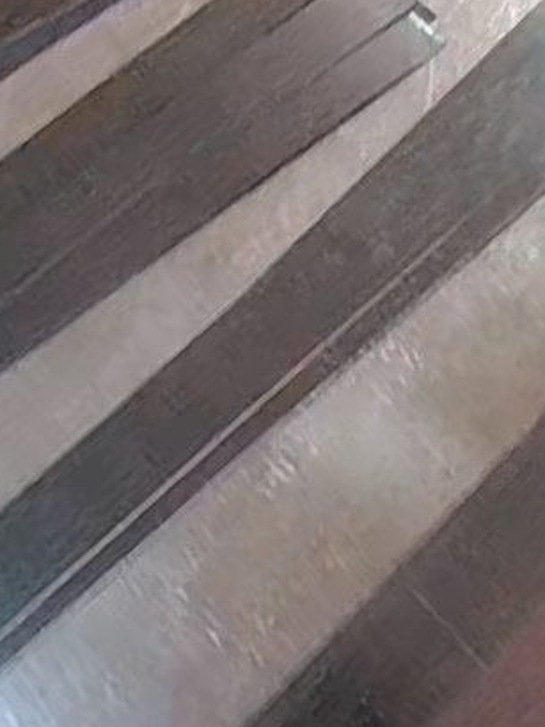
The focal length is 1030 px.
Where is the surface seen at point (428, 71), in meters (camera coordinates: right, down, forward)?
(0.052, -0.097, 0.334)

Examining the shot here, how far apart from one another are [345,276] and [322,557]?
82 millimetres

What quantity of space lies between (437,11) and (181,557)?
0.656ft

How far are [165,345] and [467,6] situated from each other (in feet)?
0.522

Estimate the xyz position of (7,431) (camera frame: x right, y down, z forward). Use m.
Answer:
(-0.072, 0.018, 0.293)

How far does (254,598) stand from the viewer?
274mm

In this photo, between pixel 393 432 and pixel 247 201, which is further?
pixel 247 201

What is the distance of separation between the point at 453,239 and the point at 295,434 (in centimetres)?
7.9

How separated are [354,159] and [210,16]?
0.248ft

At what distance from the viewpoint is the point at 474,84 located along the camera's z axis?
1.085 feet

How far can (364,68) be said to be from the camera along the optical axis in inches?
13.42

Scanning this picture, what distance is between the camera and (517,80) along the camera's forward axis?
0.332 metres

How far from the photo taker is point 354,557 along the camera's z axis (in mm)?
277

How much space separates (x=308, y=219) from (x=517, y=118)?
0.080 meters

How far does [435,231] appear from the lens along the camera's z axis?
313mm

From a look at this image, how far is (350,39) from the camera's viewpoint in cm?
34.6

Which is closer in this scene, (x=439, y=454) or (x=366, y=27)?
(x=439, y=454)

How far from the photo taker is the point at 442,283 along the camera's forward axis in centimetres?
30.6

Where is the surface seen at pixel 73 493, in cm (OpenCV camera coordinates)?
(-5.2, 3.4, 28.3)

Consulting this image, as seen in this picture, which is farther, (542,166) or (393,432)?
(542,166)

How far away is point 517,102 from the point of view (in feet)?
1.081
